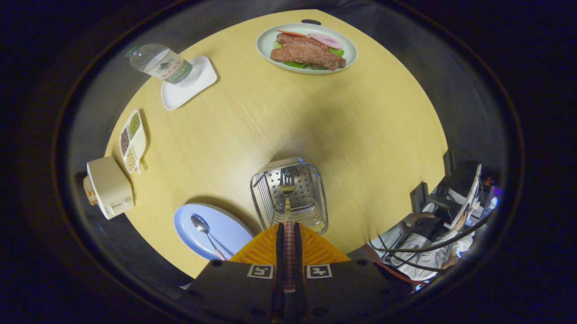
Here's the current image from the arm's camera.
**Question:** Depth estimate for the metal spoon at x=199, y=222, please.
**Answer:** ~25.4 cm.

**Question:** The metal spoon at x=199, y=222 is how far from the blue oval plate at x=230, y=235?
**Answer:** ~7.5 cm.

